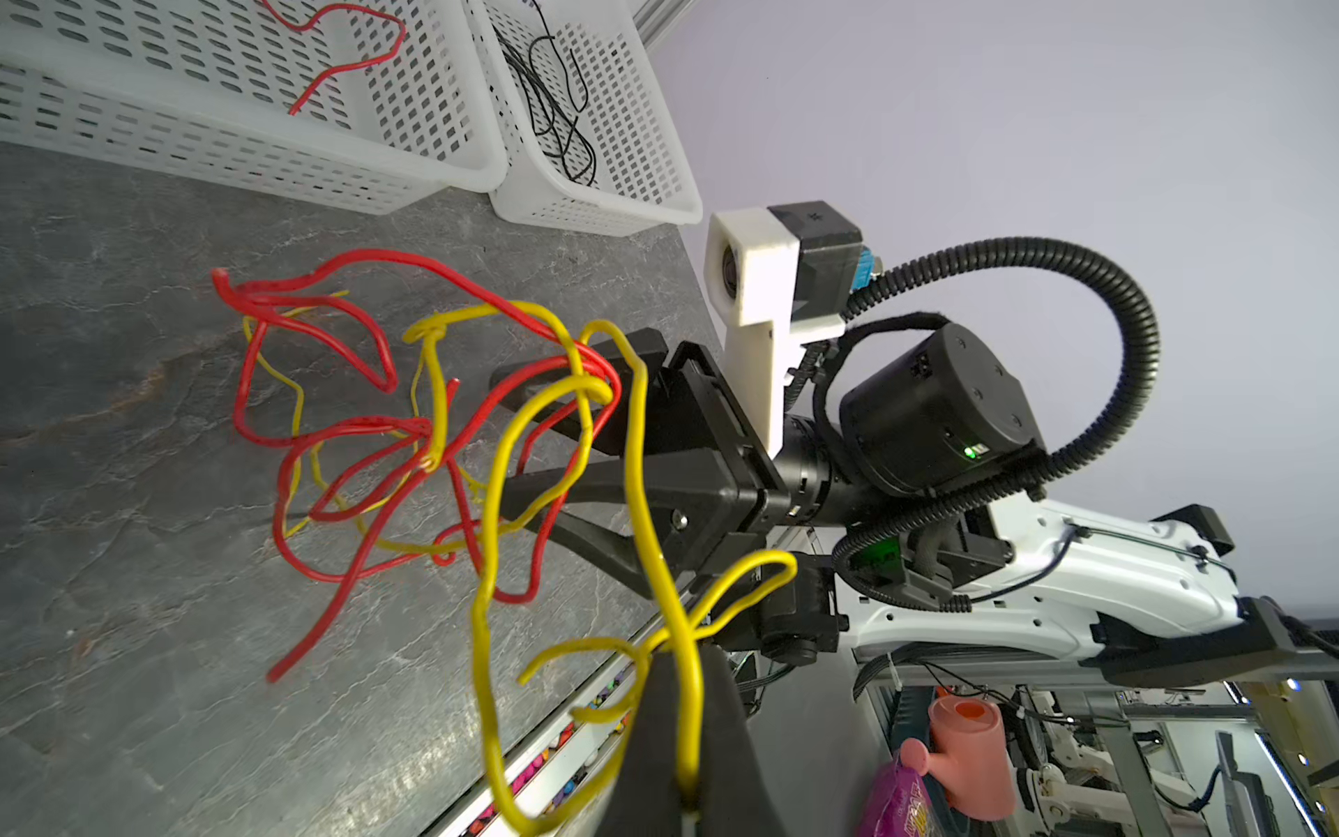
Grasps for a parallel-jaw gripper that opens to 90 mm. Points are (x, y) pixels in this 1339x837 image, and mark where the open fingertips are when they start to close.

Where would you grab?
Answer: [[336, 672], [358, 479]]

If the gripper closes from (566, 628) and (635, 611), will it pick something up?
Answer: No

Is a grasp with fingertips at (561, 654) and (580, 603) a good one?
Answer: No

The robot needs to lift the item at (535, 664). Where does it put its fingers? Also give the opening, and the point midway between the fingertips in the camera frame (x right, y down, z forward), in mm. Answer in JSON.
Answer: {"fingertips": [[579, 671], [611, 621]], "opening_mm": 37, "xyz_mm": [-52, 138, 299]}

